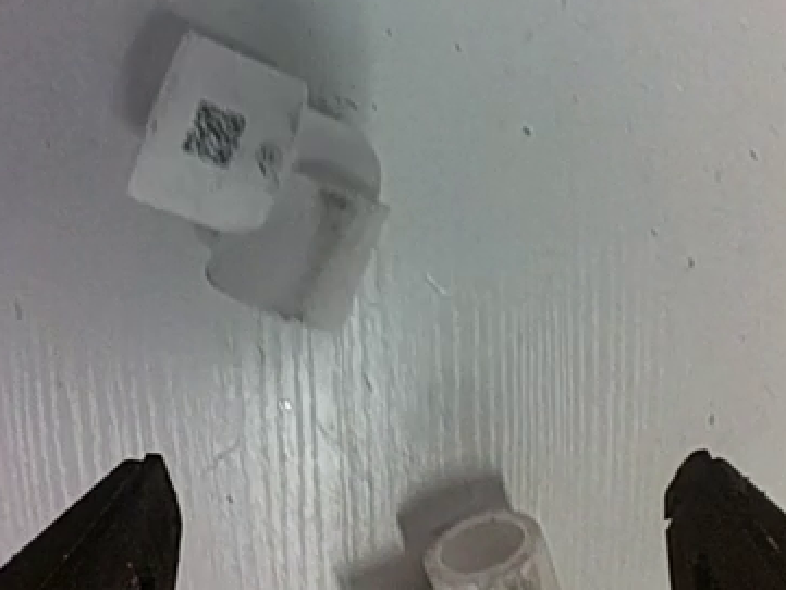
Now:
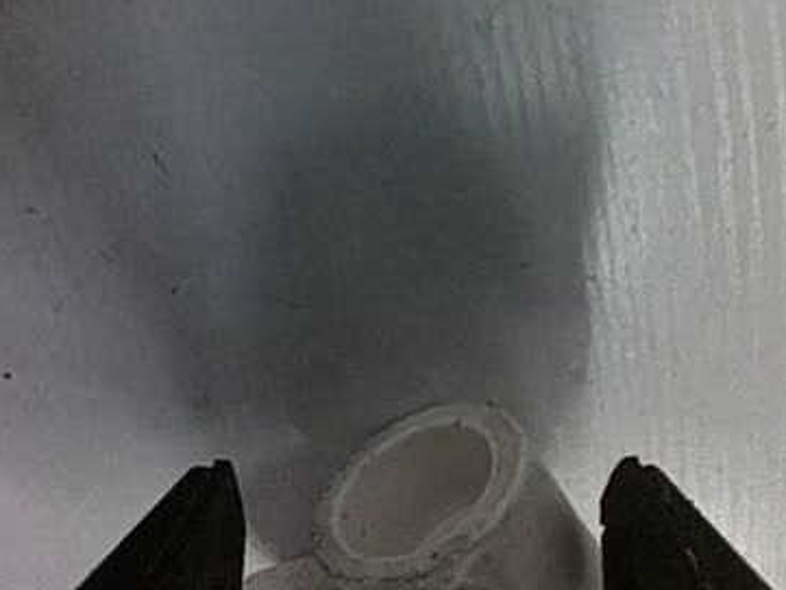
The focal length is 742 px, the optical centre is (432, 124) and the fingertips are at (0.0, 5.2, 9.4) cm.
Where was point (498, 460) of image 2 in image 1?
[526, 530]
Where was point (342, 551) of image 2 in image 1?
[446, 571]
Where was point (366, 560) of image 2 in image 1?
[461, 574]
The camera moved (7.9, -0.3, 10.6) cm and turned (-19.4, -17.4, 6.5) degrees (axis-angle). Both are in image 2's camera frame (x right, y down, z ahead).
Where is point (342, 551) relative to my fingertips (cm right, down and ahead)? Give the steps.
Match in image 1: (446, 571)
Lens distortion: large, but it has little effect on this depth
Without the rotation = (446, 571) rotated by (19.4, 17.4, -6.5) degrees = (699, 276)
Shift in x = 699 − 342 = 357 px
Pixels from centre = 699 − 432 = 267 px
Depth = (focal length × move right − pixels from centre × move ahead) / shift = (742 × 7.9 − 267 × 10.6) / 357 = (5861.8 − 2830.2) / 357 = 3031.6 / 357 = 8.5 cm
Right of the camera ≈ -1.2 cm
Down from the camera ≈ 5.5 cm
From the fingertips = (right, down, depth) − fingertips = (-1.2, 5.5, 8.5) − (0.0, 5.2, 9.4) = (-1.2, 0.3, -0.9) cm
Between the fingers? yes
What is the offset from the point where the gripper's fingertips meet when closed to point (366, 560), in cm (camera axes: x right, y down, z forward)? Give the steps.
Match in image 1: (461, 574)
Lens distortion: large, but it has little effect on this depth
Without the rotation = (461, 574) rotated by (19.4, 17.4, -6.5) degrees = (714, 278)
Shift in x = 714 − 366 = 348 px
Pixels from centre = 714 − 432 = 282 px
Depth = (focal length × move right − pixels from centre × move ahead) / shift = (742 × 7.9 − 282 × 10.6) / 348 = (5861.8 − 2989.2) / 348 = 2872.6 / 348 = 8.3 cm
Right of the camera ≈ -0.8 cm
Down from the camera ≈ 5.5 cm
From the fingertips = (right, down, depth) − fingertips = (-0.8, 5.5, 8.3) − (0.0, 5.2, 9.4) = (-0.8, 0.3, -1.1) cm
Between the fingers? yes
